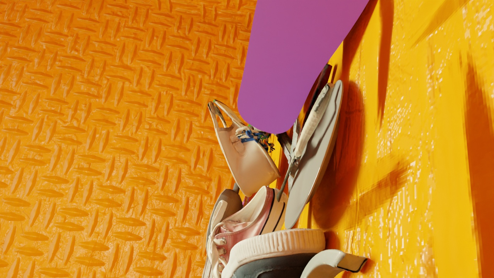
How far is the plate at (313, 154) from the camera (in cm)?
40.8
